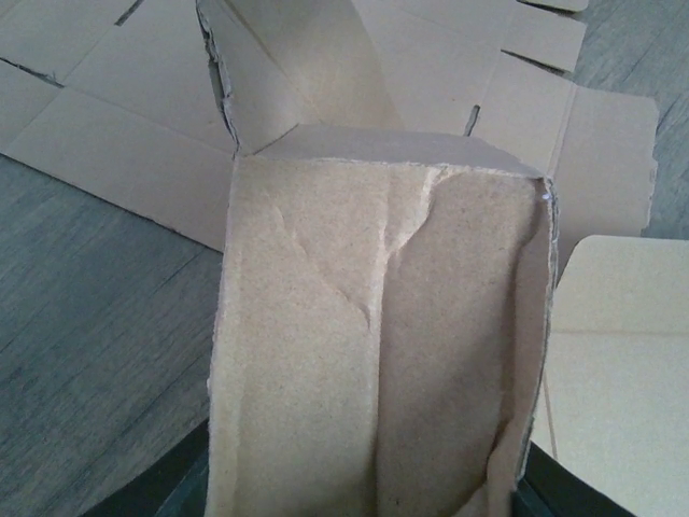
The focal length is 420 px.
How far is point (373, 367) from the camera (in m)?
0.067
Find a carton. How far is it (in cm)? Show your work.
Location: (389, 266)
Edge pixels: (217, 316), (544, 341)
Size in the image = sqrt((544 - 217)^2 + (341 - 316)^2) = 328 px
Real size ≈ 5.2 cm
Depth = focal length * real size / size in the image = 420 * 5.2 / 328 = 6.7 cm
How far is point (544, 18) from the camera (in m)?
0.343
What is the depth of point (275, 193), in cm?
7.0
